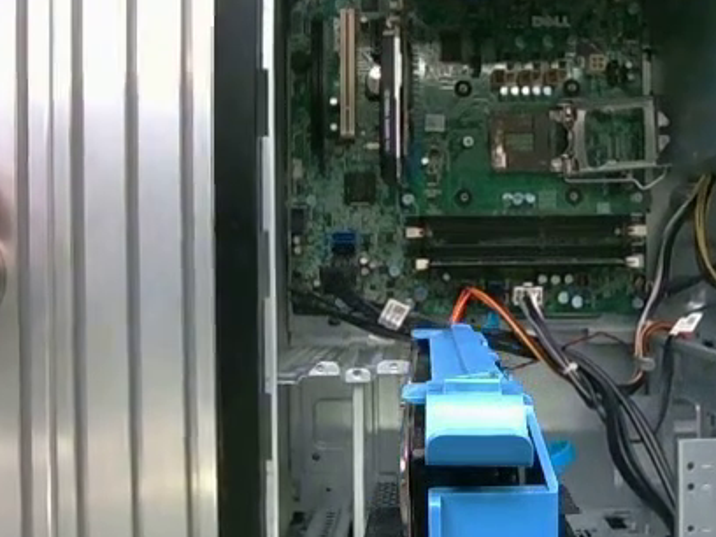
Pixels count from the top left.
**Question:** distance the surface at x=125, y=488 and the surface at x=360, y=209
Roughly is fine.
**Answer:** About 0.26 m.

**Question:** the depth at the surface at x=360, y=209? Roughly is fine.
**Answer:** About 0.48 m.

**Question:** distance from the surface at x=69, y=316 to the surface at x=490, y=311? Roughly is fine.
**Answer:** About 0.30 m.

**Question:** If you measured straight from the surface at x=18, y=234 to the surface at x=318, y=127 with a ruler, what would you get? Roughly is fine.
**Answer:** About 0.23 m.

